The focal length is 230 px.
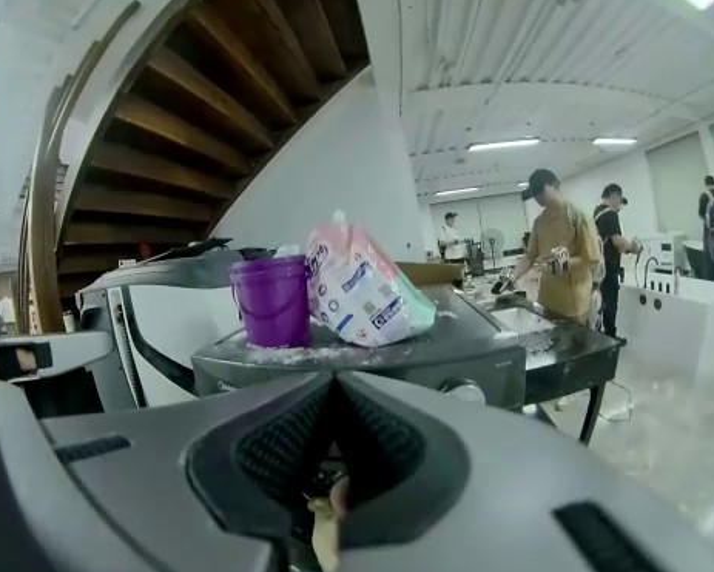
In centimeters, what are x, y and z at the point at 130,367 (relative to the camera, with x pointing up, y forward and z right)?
(-28.3, 53.2, -70.6)

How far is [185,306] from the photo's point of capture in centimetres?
56.8

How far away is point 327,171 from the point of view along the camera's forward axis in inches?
64.57

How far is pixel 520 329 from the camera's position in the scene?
37.86 inches

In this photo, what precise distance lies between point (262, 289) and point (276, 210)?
4.999 ft

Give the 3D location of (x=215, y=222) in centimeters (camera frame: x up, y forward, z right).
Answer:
(54.0, 176.8, -124.4)

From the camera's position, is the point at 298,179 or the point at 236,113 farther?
the point at 298,179

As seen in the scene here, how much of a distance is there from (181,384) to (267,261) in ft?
1.726

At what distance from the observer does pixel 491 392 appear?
11.43 inches

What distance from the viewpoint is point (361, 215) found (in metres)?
1.714

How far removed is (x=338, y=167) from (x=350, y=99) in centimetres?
58.7

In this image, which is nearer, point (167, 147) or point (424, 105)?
point (167, 147)

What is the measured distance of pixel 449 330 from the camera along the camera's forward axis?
38.9cm

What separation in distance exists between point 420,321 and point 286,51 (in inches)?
61.63

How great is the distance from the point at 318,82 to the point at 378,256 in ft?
5.820

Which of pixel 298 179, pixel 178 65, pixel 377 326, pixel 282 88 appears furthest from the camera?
pixel 298 179

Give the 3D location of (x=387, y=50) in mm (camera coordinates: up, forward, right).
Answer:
(1576, 1114, 249)

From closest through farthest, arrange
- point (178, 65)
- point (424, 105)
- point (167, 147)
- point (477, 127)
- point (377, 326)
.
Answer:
point (377, 326) < point (178, 65) < point (167, 147) < point (424, 105) < point (477, 127)

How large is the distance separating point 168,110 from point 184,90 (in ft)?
0.627

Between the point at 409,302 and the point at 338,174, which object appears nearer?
the point at 409,302

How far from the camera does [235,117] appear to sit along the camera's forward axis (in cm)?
108.1

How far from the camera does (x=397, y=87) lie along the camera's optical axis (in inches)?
60.77

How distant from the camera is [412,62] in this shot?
1.275 m
